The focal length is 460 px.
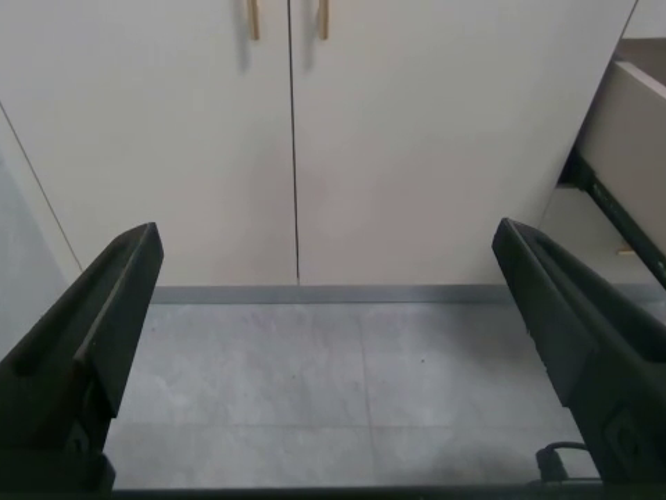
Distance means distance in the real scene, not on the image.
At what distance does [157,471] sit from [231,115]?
58.0 centimetres

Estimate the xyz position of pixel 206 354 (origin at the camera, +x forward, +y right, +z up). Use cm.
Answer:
(87.8, -25.3, -20.8)

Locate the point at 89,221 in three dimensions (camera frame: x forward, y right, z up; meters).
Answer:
(0.748, -0.420, 0.049)

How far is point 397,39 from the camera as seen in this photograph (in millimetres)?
588

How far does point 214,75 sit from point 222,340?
0.523 metres

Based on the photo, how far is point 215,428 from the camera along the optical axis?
77.4 cm

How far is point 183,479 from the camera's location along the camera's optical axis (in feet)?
2.331

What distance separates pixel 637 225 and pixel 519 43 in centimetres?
28.0

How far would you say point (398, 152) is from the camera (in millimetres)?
702

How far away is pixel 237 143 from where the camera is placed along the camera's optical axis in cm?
67.2

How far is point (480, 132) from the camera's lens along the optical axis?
687 mm

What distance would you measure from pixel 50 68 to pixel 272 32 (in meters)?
0.302

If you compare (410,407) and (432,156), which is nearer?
(432,156)

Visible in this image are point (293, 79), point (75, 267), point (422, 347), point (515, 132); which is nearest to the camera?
point (293, 79)

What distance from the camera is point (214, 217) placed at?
30.06 inches

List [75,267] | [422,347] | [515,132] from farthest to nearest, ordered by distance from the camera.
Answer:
[422,347], [75,267], [515,132]

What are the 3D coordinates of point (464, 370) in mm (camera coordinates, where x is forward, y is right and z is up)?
(894, 252, -233)

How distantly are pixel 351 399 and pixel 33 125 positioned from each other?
68.8 centimetres

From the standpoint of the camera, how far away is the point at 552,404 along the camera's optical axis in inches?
33.22

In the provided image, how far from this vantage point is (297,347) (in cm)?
90.7

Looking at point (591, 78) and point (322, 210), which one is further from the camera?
point (322, 210)

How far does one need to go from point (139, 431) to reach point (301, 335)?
0.351 metres

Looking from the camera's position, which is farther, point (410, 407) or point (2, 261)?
point (410, 407)
